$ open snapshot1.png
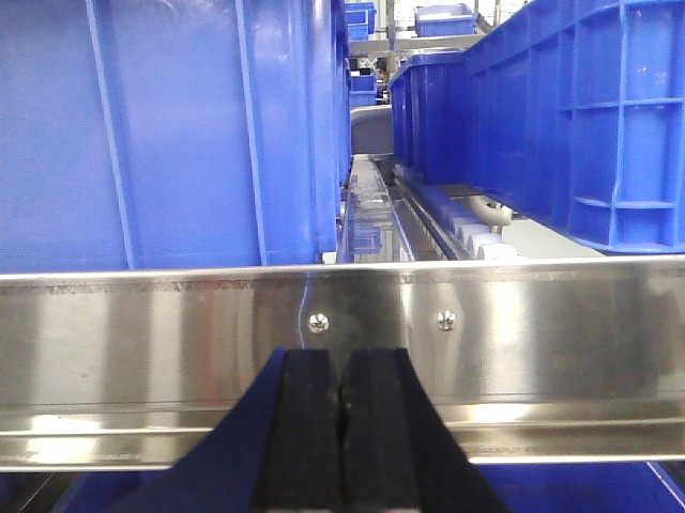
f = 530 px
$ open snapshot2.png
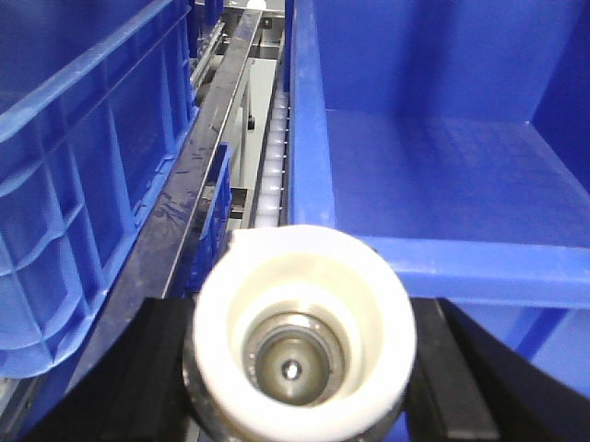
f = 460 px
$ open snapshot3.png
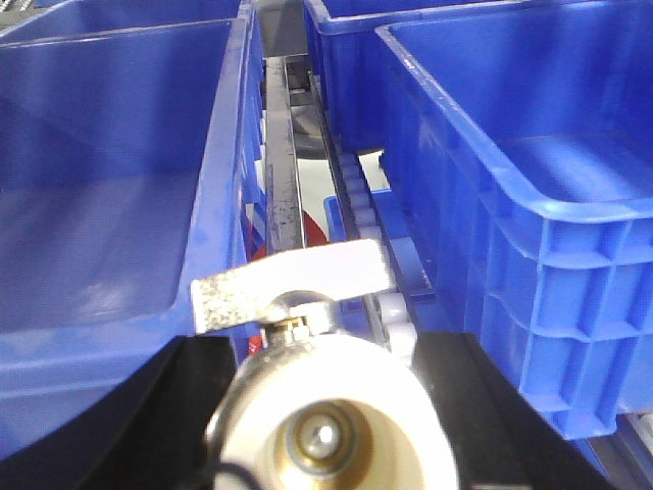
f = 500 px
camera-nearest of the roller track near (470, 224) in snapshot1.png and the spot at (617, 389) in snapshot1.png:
The spot at (617, 389) in snapshot1.png.
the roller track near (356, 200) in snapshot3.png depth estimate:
572 millimetres.
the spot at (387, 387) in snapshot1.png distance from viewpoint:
95 millimetres.
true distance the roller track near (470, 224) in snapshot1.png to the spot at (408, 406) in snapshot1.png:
366 millimetres.
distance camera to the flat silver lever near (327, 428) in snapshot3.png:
105 millimetres.
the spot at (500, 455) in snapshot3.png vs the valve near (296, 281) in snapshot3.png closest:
The spot at (500, 455) in snapshot3.png.
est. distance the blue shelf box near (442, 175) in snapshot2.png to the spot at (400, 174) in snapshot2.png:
46 millimetres.
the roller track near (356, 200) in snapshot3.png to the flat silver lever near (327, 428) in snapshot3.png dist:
474 millimetres.
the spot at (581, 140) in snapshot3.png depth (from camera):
630 millimetres.
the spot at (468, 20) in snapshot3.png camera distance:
558 millimetres.
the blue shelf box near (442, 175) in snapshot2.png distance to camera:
509 millimetres.
